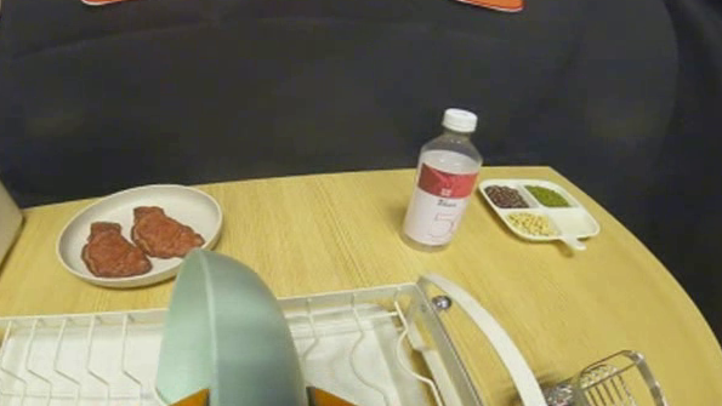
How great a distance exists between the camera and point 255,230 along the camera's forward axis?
443 mm

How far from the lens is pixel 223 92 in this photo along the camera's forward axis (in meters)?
0.522

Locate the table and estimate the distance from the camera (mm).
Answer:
(335, 232), 455 mm

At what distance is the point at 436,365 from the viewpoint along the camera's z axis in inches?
10.92

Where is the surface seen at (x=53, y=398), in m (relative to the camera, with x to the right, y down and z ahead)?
(-0.240, 0.179, 0.211)

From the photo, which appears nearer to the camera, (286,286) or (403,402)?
(403,402)

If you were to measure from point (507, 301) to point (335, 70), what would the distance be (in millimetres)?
405

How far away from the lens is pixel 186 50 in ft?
1.556

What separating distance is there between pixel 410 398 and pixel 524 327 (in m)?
0.153

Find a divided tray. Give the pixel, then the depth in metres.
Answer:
(539,210), 0.513 metres

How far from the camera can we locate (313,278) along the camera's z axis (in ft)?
1.261

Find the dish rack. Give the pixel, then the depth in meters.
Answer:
(68, 377), 0.229 meters

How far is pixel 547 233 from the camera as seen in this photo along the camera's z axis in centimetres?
47.2

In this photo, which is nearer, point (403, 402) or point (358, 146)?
point (403, 402)

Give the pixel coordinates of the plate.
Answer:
(238, 389)

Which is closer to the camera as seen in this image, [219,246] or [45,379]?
[45,379]

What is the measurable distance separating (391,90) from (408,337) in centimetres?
41.3

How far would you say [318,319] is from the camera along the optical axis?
316mm

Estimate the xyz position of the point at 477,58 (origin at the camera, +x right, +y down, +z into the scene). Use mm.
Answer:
(197, -261, 574)

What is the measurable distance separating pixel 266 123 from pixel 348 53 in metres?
0.169

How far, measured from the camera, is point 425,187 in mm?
387
